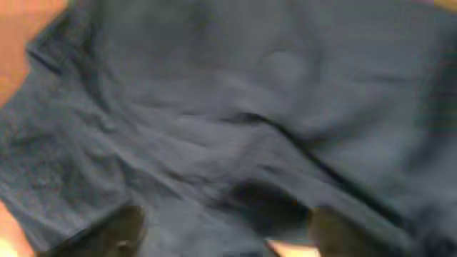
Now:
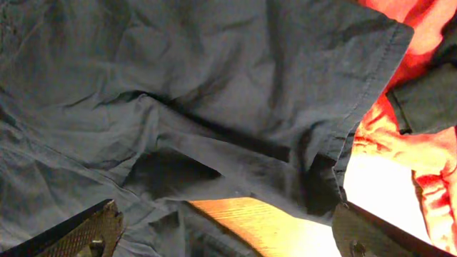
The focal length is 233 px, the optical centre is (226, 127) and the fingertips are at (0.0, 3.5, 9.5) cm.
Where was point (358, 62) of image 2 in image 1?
out of view
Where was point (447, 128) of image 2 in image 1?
out of view
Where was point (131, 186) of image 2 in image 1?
[218, 211]
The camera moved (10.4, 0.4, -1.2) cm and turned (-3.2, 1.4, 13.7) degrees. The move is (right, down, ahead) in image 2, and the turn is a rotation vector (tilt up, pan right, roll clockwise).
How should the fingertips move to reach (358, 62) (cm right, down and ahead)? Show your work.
Same point in image 1: out of view, so can't triangulate
Depth by eye ≈ 19.2 cm
Right of the camera ≈ 11.1 cm
Down from the camera ≈ -5.5 cm
Offset = (right, down, depth) - fingertips = (11.1, -5.5, 19.2) - (0.0, 3.5, 9.5) = (11.1, -9.0, 9.7) cm
Between the fingers? no
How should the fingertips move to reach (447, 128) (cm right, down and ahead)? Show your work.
Same point in image 1: out of view, so can't triangulate
Depth by eye ≈ 18.0 cm
Right of the camera ≈ 17.3 cm
Down from the camera ≈ 0.0 cm
Offset = (right, down, depth) - fingertips = (17.3, 0.0, 18.0) - (0.0, 3.5, 9.5) = (17.3, -3.5, 8.5) cm
Between the fingers? no
